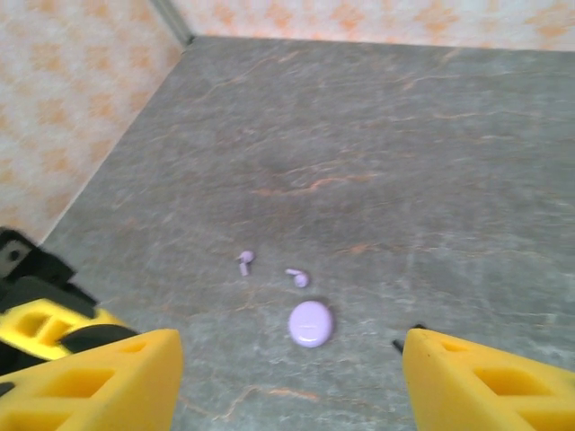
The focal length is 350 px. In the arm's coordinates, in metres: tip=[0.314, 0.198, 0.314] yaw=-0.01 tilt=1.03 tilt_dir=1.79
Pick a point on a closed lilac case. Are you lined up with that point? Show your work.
Closed lilac case: pixel (311, 323)
Where the gripper would land if it went straight down: (400, 397)
Offset right in the picture ≈ -0.081 m
Offset up in the picture ≈ 0.071 m
Picture right, in the arm's axes = (cos(yaw), sin(yaw)) = (cos(-0.01), sin(-0.01)) = (1.000, -0.010)
Picture up, in the arm's axes = (-sin(yaw), cos(yaw)) = (0.010, 1.000)
Move = offset right · picture right + offset up · picture up = -0.081 · (1.000, -0.010) + 0.071 · (0.010, 1.000) = (-0.080, 0.072) m
Target = tip + move = (0.314, 0.198) + (-0.080, 0.072) = (0.234, 0.270) m
Length of the move = √((-0.080)² + 0.072²) = 0.108 m
Lined up (within 0.02 m)? 0.108 ≥ 0.02, so no
